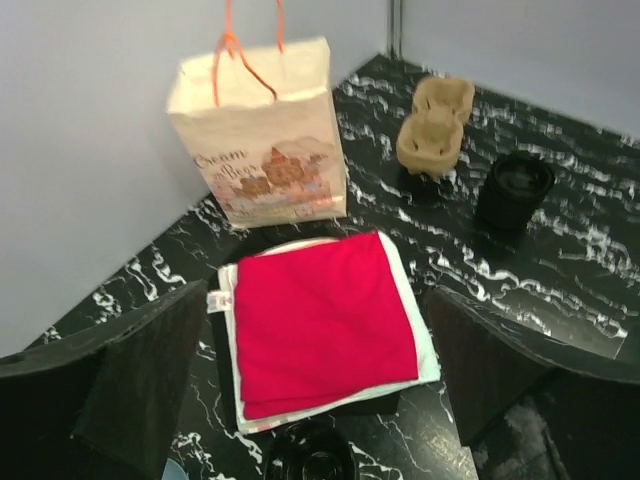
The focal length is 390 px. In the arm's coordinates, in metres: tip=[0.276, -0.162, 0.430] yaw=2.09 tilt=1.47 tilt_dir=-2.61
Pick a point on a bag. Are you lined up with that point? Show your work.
Bag: pixel (256, 125)
Where the gripper would land if lowered straight down: (369, 445)
Gap right in the picture ≈ -0.114 m
Gap up in the picture ≈ 0.346 m
Picture right, in the arm's axes = (cos(yaw), sin(yaw)) = (cos(2.09), sin(2.09)) = (-0.496, 0.868)
Picture up, in the arm's axes = (-sin(yaw), cos(yaw)) = (-0.868, -0.496)
Move = gap right × picture right + gap up × picture up = -0.114 × (-0.496, 0.868) + 0.346 × (-0.868, -0.496) = (-0.244, -0.271) m
Target = tip + move = (0.276, -0.162) + (-0.244, -0.271) = (0.032, -0.433) m
Distance to move = √((-0.244)² + (-0.271)²) = 0.365 m
Lined up (within 0.02 m)? 0.365 ≥ 0.02, so no
